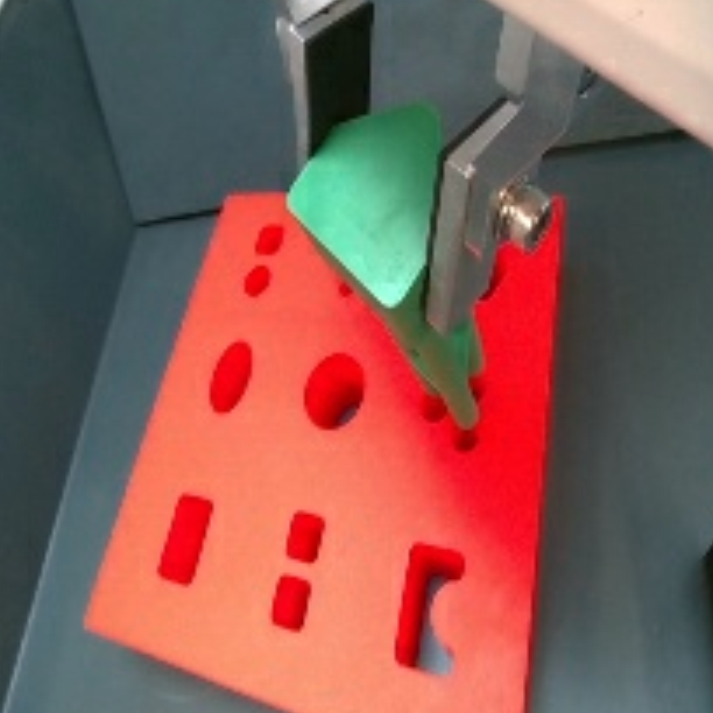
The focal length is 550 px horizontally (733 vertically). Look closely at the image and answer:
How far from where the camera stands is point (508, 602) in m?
0.241

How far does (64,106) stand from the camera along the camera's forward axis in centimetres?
44.1

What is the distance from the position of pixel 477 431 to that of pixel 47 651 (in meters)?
0.299

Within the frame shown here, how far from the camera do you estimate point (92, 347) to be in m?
0.438

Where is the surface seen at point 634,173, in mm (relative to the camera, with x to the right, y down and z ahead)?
(186, -92, 362)

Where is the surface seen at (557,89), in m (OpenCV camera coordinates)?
(0.036, -0.036, 0.098)

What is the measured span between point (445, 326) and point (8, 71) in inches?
16.66

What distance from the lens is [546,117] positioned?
10.2cm

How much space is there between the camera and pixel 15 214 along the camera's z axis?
0.397 metres

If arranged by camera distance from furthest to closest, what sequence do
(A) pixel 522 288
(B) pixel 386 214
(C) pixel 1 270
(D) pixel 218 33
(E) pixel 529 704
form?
1. (D) pixel 218 33
2. (C) pixel 1 270
3. (A) pixel 522 288
4. (E) pixel 529 704
5. (B) pixel 386 214

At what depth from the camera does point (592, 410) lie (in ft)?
1.025

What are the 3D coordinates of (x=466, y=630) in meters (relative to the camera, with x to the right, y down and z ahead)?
(0.049, 0.091, 0.242)

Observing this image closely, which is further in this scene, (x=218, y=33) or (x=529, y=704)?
(x=218, y=33)

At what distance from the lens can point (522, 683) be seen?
228 millimetres

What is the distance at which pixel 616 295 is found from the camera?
1.094 ft

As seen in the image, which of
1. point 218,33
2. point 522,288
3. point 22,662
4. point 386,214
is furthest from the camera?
point 218,33

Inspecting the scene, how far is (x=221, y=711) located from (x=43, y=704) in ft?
0.416

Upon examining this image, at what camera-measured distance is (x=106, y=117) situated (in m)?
0.467

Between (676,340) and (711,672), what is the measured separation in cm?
13.3

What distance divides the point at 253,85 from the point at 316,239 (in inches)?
12.73

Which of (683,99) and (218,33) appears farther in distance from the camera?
(218,33)

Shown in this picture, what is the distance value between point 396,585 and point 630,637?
117mm

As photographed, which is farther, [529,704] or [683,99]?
[529,704]
